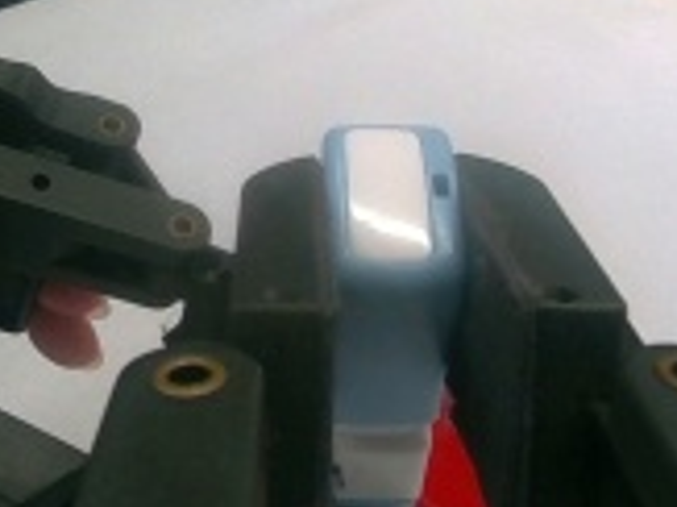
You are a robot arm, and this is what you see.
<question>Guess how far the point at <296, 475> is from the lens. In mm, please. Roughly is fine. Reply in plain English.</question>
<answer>76 mm.</answer>
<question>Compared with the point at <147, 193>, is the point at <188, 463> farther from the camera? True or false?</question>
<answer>false</answer>
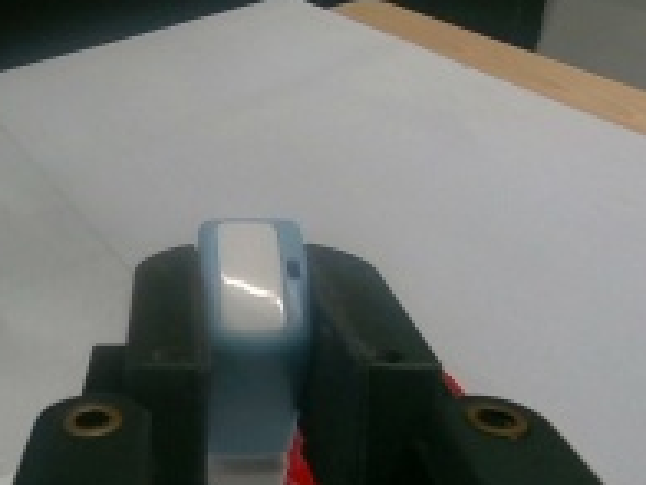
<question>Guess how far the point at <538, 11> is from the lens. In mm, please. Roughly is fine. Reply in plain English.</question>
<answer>1730 mm.</answer>
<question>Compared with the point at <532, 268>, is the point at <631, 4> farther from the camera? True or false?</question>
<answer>true</answer>
